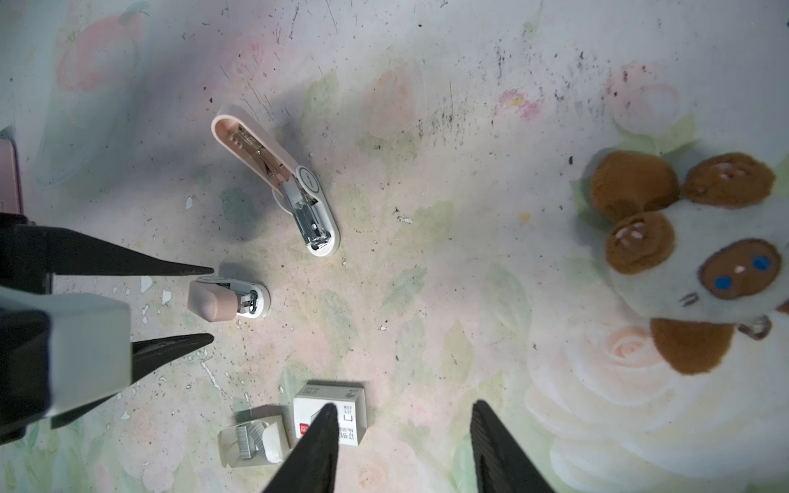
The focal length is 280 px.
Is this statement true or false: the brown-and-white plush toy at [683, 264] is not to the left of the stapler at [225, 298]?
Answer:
True.
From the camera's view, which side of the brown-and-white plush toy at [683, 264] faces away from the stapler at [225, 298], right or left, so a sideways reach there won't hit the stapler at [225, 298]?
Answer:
Right.
